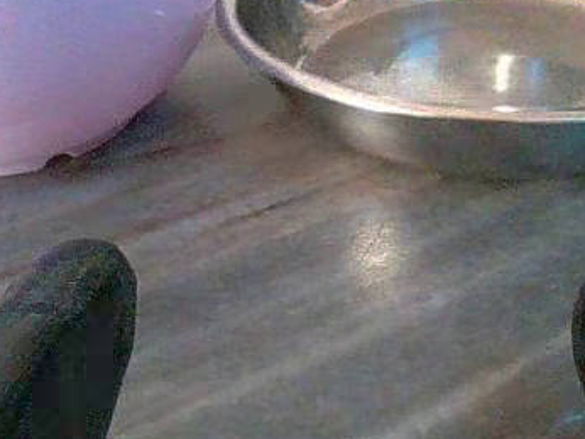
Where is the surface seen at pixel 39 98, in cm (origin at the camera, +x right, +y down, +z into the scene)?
(-5.7, -2.7, 15.8)

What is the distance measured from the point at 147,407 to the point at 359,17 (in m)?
0.16

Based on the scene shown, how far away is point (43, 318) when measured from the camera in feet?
0.25

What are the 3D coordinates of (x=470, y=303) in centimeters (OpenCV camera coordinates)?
(3.7, 1.8, 14.1)

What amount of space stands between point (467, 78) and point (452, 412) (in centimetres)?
12.2

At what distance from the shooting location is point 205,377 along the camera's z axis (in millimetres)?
133

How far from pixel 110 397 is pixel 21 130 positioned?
0.10 meters

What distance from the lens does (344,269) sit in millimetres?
153

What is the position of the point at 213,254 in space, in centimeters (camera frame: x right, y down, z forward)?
(-1.8, 0.8, 16.1)

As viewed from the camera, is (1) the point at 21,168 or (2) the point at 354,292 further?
(1) the point at 21,168

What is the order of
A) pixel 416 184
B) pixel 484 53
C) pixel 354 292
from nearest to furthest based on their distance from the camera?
1. pixel 354 292
2. pixel 416 184
3. pixel 484 53

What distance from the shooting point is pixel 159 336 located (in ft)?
0.47

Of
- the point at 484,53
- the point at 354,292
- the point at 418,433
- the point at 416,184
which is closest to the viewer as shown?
the point at 418,433

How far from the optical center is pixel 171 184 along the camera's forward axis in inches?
7.31

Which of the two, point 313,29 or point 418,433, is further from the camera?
point 313,29

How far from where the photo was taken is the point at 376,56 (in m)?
0.22

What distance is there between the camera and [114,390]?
9.2cm

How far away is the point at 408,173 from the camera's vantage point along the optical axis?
0.583 ft

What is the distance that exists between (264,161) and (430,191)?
47 millimetres

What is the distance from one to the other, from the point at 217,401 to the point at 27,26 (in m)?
0.09

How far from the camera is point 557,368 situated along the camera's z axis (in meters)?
0.13

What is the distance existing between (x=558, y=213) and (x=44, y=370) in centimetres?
12.8

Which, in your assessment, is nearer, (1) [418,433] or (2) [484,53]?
(1) [418,433]
